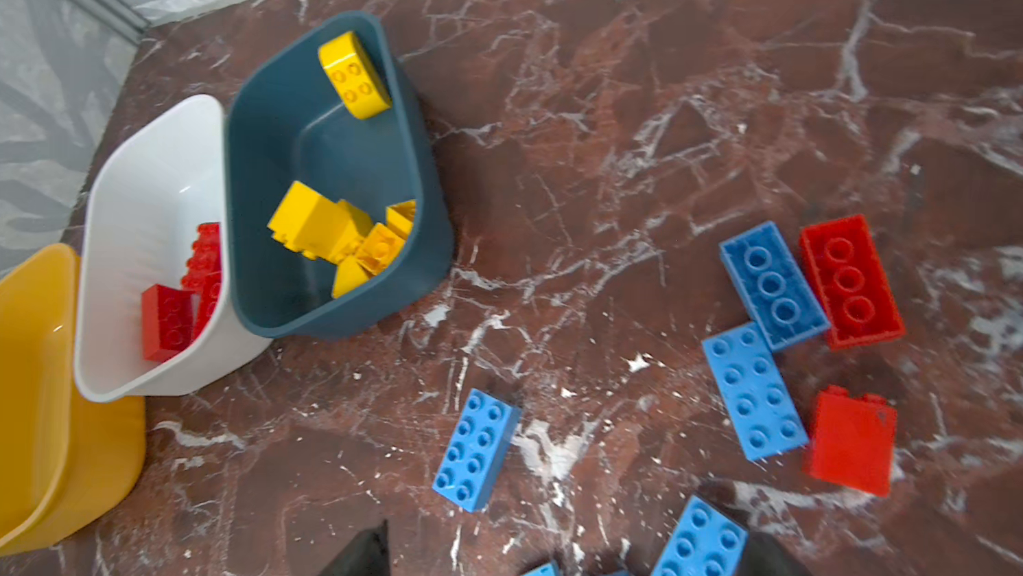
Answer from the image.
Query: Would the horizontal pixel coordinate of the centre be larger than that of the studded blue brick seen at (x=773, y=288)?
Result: no
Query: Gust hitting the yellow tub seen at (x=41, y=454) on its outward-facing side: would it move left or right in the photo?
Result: right
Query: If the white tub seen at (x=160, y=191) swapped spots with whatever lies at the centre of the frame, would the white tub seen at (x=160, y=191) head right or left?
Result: right
